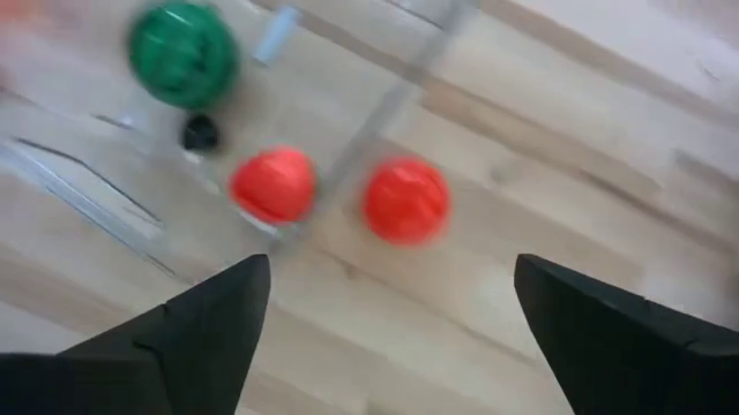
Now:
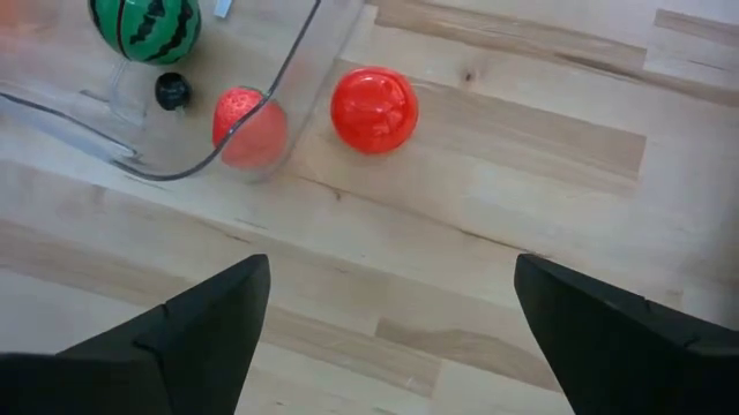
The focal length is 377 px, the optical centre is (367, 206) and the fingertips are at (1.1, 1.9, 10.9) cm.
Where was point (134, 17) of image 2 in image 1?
[176, 66]
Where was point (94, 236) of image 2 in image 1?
[78, 266]
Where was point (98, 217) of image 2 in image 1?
[86, 246]
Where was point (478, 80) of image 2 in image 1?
[509, 183]
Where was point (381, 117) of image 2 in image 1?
[413, 210]
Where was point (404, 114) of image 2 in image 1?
[436, 212]
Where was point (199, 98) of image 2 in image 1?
[224, 144]
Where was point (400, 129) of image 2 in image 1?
[428, 225]
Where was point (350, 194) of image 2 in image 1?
[364, 273]
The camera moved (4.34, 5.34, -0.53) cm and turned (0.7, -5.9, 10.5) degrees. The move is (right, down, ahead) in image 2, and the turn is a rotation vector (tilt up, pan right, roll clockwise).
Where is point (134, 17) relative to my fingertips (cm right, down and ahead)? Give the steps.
Match in image 1: (176, 66)
Lens distortion: small
With the camera's turn undone = (176, 66) rotated by (-0.7, 5.9, -10.5) degrees = (203, 109)
Shift in y = 109 - 17 = 92 px
Pixels from centre = 109 - 206 = -97 px
Depth = (focal length * move down - pixels from centre * move ahead) / shift = (377 * 5.34 - (-97) * (-0.53)) / 92 = (2013.18 - 51.41) / 92 = 1961.77 / 92 = 21.3 cm
Right of the camera ~ -13.3 cm
Down from the camera ~ -10.8 cm
Offset = (right, down, depth) - fingertips = (-13.3, -10.8, 21.3) - (1.1, 1.9, 10.9) = (-14.4, -12.7, 10.4) cm
Is that point where the fingertips would close? no
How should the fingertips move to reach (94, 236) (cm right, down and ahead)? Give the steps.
Match in image 1: (78, 266)
Lens distortion: small
With the camera's turn undone = (78, 266) rotated by (-0.7, 5.9, -10.5) degrees = (149, 312)
Shift in y = 312 - 236 = 76 px
Pixels from centre = 312 - 206 = 106 px
Depth = (focal length * move down - pixels from centre * move ahead) / shift = (377 * 5.34 - 106 * (-0.53)) / 76 = (2013.18 - (-56.18)) / 76 = 2069.36 / 76 = 27.2 cm
Right of the camera ~ -20.0 cm
Down from the camera ~ 2.3 cm
Offset = (right, down, depth) - fingertips = (-20.0, 2.3, 27.2) - (1.1, 1.9, 10.9) = (-21.1, 0.4, 16.3) cm
Is that point where the fingertips would close? no
